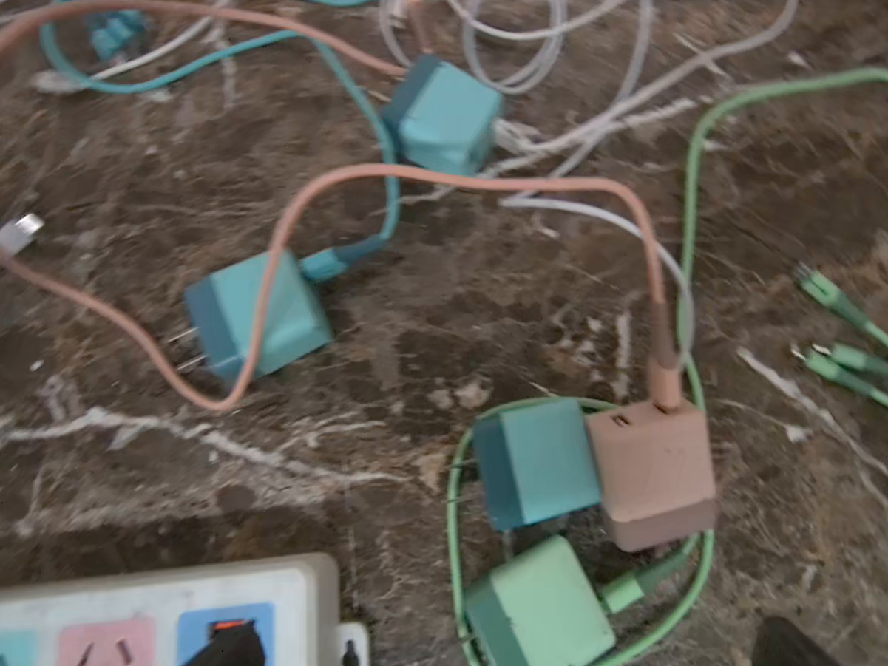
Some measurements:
Q1. Which side of the teal charger at pixel (537, 470) needs a block so the power strip at pixel (30, 599) can't slide sideways into it, left or right, from the camera's view?
A1. left

Q2. With a gradient filter shading the upper part of the frame, which of the teal charger at pixel (537, 470) or the power strip at pixel (30, 599) receives heavier shading?
A2. the teal charger

Q3. If a plate must go to the right of both the pink charger at pixel (651, 470) and the power strip at pixel (30, 599) in the image, which one must it go beside, the power strip at pixel (30, 599) or the pink charger at pixel (651, 470)?
A3. the pink charger

